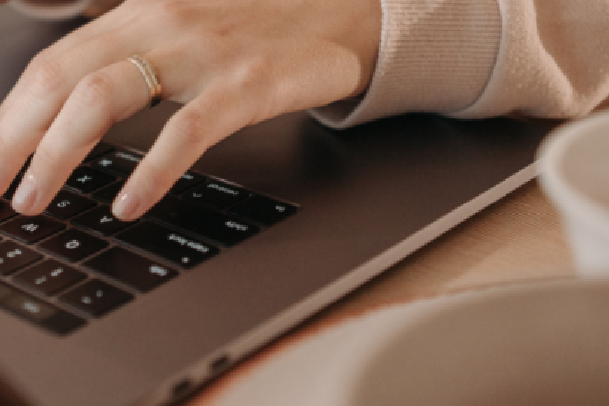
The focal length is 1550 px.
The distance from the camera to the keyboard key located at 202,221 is 577 millimeters.
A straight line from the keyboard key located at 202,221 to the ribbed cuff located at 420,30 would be 141 millimeters long.
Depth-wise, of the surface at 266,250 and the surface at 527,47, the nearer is the surface at 266,250.
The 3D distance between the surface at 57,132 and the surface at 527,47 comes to 203 millimeters.
